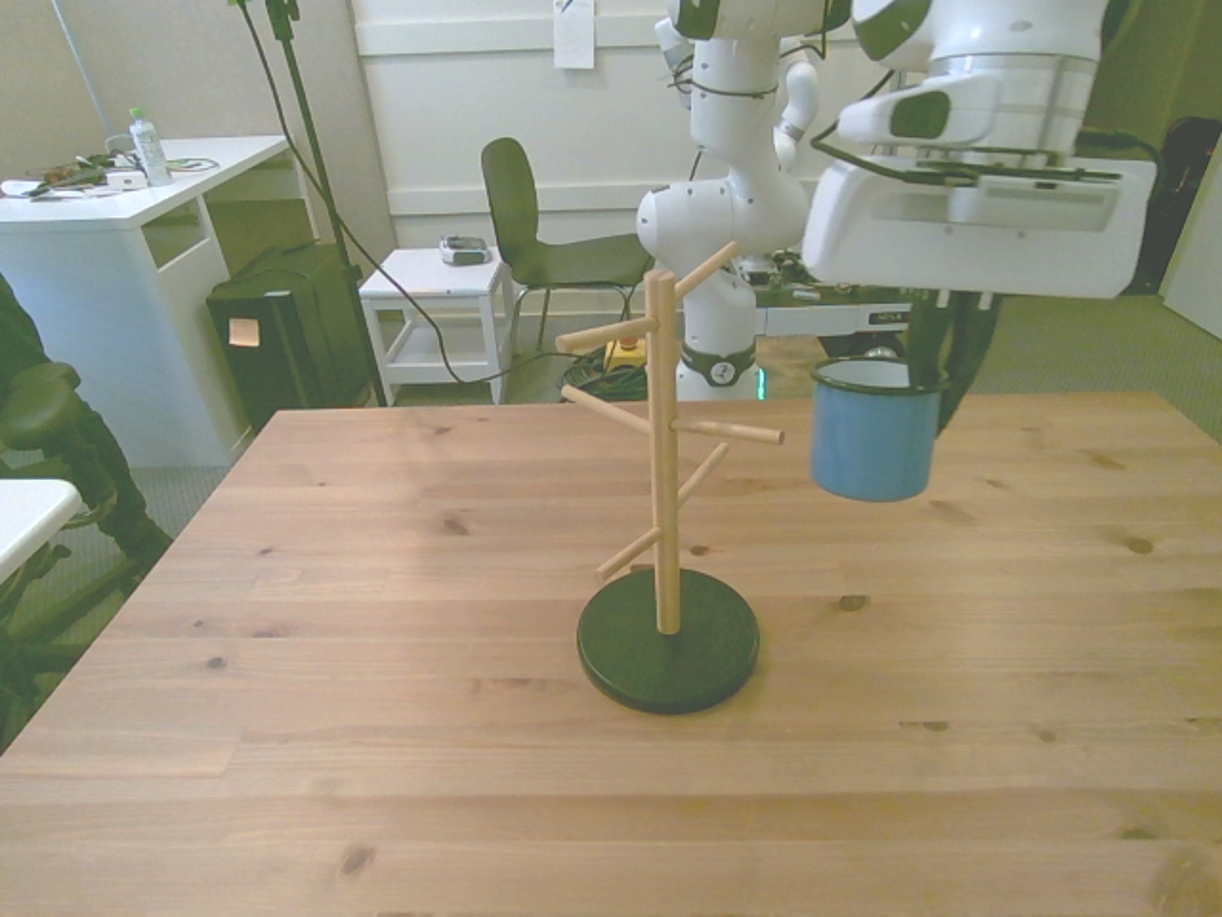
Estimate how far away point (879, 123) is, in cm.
40.7
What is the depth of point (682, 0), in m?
0.774
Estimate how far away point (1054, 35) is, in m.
0.382
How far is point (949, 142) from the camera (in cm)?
40.8
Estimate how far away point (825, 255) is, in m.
0.446
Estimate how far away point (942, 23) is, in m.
0.427
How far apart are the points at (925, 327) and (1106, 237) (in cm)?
11.3
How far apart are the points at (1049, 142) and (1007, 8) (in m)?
0.072
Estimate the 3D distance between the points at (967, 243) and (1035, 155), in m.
0.058
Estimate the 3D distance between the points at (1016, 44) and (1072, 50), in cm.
2.8
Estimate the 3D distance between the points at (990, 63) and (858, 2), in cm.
13.7
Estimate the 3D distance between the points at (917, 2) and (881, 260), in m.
0.147
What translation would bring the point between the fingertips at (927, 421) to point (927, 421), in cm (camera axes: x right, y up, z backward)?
-0.5, -0.1, 1.2
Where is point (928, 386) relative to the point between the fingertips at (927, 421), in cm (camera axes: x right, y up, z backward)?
-0.8, 2.2, 2.2
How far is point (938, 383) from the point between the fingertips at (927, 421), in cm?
3.3
